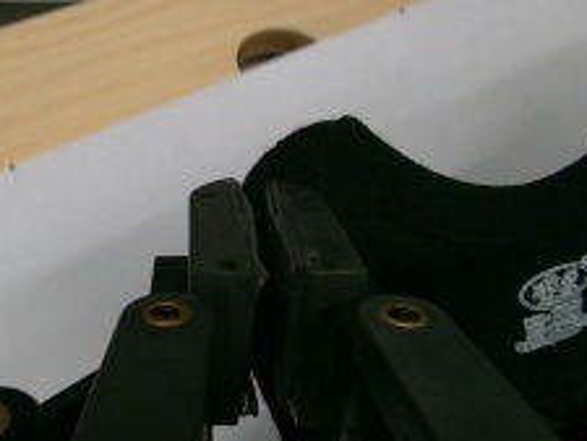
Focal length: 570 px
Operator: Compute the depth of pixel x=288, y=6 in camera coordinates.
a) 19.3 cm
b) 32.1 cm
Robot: b
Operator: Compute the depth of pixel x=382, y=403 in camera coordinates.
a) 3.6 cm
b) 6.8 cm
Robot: b
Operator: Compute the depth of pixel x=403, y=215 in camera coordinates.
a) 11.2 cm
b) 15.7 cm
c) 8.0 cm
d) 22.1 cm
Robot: a
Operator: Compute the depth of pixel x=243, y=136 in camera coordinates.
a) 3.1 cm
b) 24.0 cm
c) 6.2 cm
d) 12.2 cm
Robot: b
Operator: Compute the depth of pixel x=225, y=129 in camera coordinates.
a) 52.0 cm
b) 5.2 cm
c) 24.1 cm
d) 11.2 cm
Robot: c
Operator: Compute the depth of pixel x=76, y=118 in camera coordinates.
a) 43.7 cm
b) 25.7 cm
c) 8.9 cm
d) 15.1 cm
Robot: b
